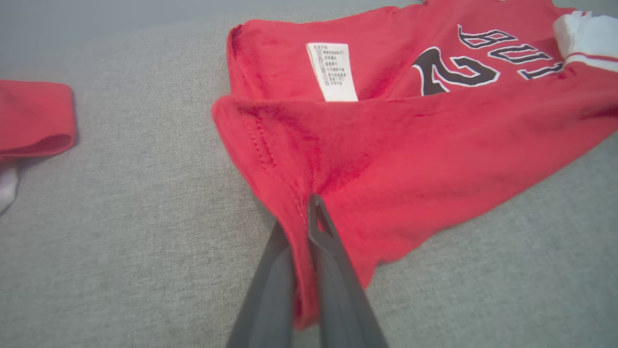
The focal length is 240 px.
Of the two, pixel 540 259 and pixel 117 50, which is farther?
pixel 117 50

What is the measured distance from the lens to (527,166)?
0.13 metres

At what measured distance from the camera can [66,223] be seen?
0.12m

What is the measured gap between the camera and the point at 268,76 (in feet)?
0.53

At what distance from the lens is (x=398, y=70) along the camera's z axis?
0.18 metres

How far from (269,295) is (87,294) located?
10.6 centimetres

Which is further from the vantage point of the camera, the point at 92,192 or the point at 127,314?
the point at 92,192

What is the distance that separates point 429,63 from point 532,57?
0.11 m

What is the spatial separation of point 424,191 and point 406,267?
0.04 meters

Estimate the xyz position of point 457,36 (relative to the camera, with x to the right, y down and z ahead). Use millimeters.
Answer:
(135, -134, 209)

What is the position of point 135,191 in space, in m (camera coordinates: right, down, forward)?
(-0.100, 0.004, 0.133)

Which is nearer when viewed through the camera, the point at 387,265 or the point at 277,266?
the point at 277,266

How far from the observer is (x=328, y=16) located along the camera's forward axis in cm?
26.6

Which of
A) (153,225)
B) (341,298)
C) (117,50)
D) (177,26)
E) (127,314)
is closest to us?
(341,298)

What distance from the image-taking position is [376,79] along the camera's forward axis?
0.549ft

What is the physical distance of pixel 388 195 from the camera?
11.7cm

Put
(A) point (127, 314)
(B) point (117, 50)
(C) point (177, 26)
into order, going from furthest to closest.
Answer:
(C) point (177, 26)
(B) point (117, 50)
(A) point (127, 314)

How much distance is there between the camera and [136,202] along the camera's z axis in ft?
0.43

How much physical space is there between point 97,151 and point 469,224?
9.01 inches

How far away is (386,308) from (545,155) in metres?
0.14

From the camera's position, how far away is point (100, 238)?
120mm

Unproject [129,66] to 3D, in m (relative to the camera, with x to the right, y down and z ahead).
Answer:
(-0.160, -0.105, 0.204)
